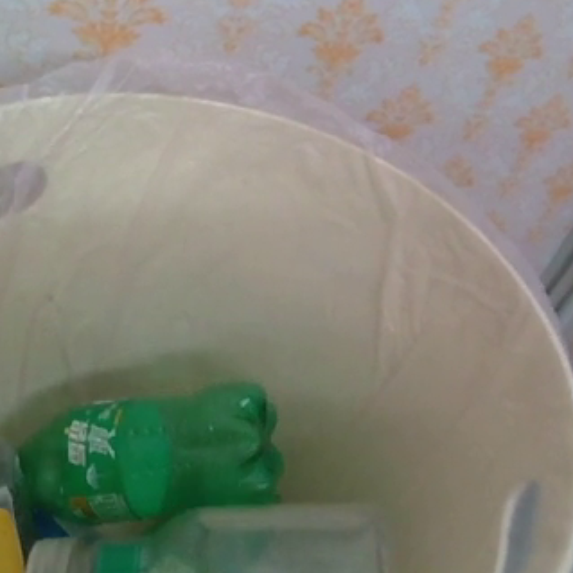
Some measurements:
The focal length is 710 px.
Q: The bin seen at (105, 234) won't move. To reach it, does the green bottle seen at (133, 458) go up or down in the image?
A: Up.
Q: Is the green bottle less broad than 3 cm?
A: Nope.
